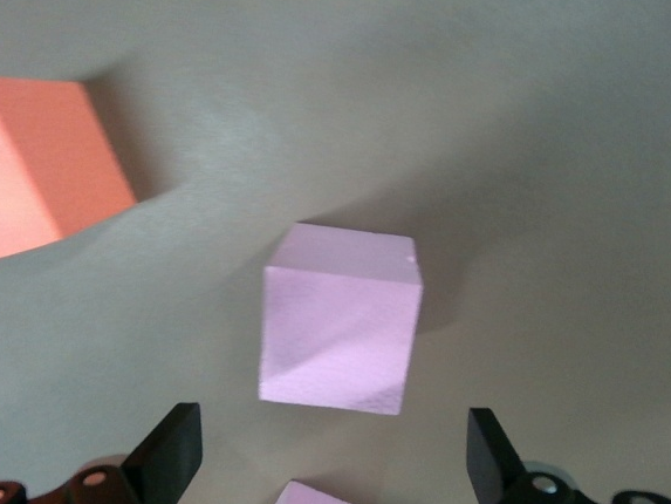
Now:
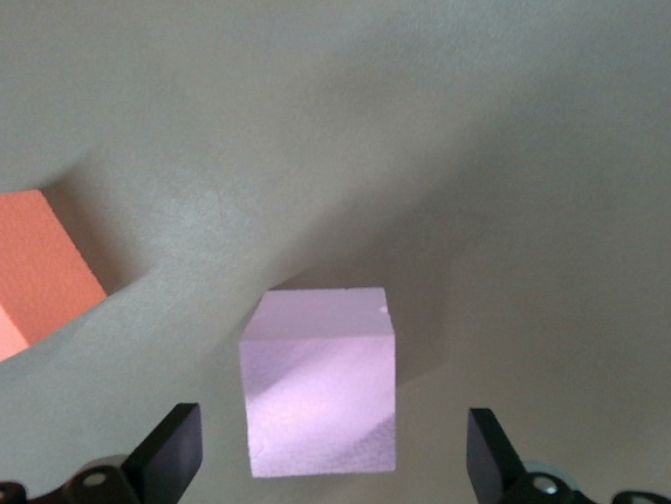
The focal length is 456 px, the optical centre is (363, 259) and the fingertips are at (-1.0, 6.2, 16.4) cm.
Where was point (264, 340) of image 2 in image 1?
[290, 269]
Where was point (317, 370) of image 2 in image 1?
[339, 306]
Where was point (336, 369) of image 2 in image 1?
[358, 309]
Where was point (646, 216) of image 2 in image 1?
out of view
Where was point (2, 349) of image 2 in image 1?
[30, 238]
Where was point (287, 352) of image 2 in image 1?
[312, 285]
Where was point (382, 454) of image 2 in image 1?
[388, 397]
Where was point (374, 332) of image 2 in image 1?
[400, 279]
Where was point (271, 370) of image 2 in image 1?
[294, 300]
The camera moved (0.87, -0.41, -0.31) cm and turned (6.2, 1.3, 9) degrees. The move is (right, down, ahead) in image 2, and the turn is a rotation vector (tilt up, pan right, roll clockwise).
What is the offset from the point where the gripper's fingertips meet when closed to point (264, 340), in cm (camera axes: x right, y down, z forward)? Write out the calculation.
Match in image 1: (290, 269)
Lens distortion: small
Corrected for the turn = (290, 269) rotated by (-6.2, -1.3, -9) degrees = (285, 331)
Parallax in x = 285 - 264 = 21 px
Pixels from centre = 285 - 363 = -78 px
Depth = (focal length * move right - pixels from centre * move ahead) / parallax = (456 * 0.87 - (-78) * (-0.31)) / 21 = (396.72 - 24.18) / 21 = 372.54 / 21 = 17.7 cm
Right of the camera = (x - centre x) * depth / focal length = (264 - 363) * 17.7 / 456 = -3.8 cm
Down from the camera = (y - centre y) * depth / focal length = (340 - 259) * 17.7 / 456 = 3.1 cm
Offset = (right, down, depth) - fingertips = (-3.8, 3.1, 17.7) - (-1.0, 6.2, 16.4) = (-2.8, -3.1, 1.3) cm
Between the fingers? no
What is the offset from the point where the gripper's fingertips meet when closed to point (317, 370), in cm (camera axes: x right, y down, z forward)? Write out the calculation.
Match in image 1: (339, 306)
Lens distortion: small
Corrected for the turn = (339, 306) rotated by (-6.2, -1.3, -9) degrees = (340, 361)
Parallax in x = 340 - 317 = 23 px
Pixels from centre = 340 - 363 = -23 px
Depth = (focal length * move right - pixels from centre * move ahead) / parallax = (456 * 0.87 - (-23) * (-0.31)) / 23 = (396.72 - 7.13) / 23 = 389.59 / 23 = 16.9 cm
Right of the camera = (x - centre x) * depth / focal length = (317 - 363) * 16.9 / 456 = -1.7 cm
Down from the camera = (y - centre y) * depth / focal length = (370 - 259) * 16.9 / 456 = 4.1 cm
Offset = (right, down, depth) - fingertips = (-1.7, 4.1, 16.9) - (-1.0, 6.2, 16.4) = (-0.7, -2.1, 0.5) cm
Between the fingers? no
